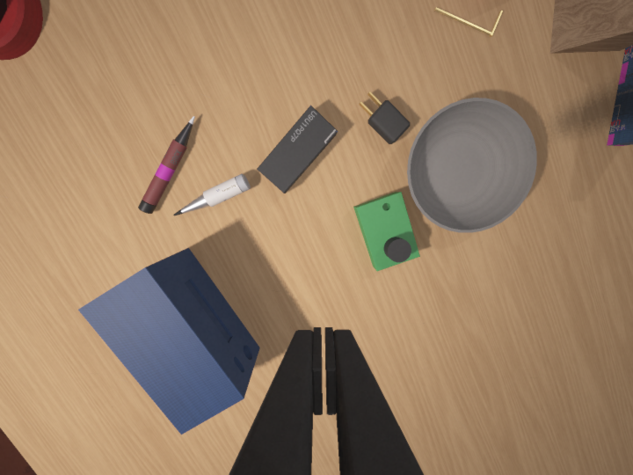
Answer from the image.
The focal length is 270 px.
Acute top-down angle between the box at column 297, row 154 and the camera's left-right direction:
48°
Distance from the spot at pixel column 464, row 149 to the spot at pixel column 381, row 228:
12.4 cm
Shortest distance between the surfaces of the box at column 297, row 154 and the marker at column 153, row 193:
7.6 cm
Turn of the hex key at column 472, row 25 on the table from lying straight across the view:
20°
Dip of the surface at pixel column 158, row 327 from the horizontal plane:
0°
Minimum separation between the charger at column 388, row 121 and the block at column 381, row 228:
5.0 cm
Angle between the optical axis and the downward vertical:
10°
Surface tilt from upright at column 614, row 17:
50°
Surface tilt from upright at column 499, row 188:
52°
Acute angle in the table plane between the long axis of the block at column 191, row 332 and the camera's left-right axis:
59°
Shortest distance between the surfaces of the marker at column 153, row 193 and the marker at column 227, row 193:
2.0 cm
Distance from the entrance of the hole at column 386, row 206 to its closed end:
0.7 cm
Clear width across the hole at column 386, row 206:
0.8 cm
